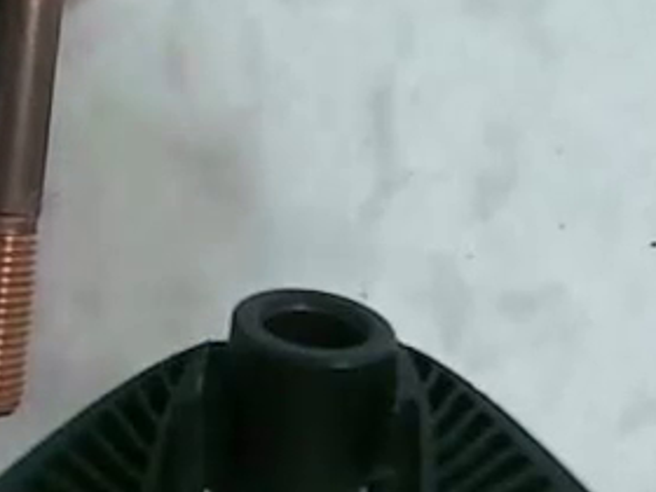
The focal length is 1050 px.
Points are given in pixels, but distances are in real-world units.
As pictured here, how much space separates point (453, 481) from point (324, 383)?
0.060 feet

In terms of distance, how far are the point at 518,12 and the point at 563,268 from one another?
1.55 inches

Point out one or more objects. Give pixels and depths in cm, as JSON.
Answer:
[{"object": "upright black sleeve", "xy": [296, 453], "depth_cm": 11.8}]

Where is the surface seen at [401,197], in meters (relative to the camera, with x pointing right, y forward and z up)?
(0.011, 0.159, 0.007)

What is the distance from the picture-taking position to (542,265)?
0.16 metres

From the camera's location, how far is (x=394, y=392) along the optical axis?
121 mm

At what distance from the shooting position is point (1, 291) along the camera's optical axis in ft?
0.49

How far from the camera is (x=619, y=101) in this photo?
0.525 ft

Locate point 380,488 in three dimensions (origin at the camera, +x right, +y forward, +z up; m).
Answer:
(0.006, 0.123, -0.028)

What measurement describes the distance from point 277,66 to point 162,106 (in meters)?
0.02

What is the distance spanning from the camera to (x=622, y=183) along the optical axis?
160 mm

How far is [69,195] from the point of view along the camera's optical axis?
0.16 meters

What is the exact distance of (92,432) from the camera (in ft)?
0.36

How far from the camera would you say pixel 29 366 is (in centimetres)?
15.7

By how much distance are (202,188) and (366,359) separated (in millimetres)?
52
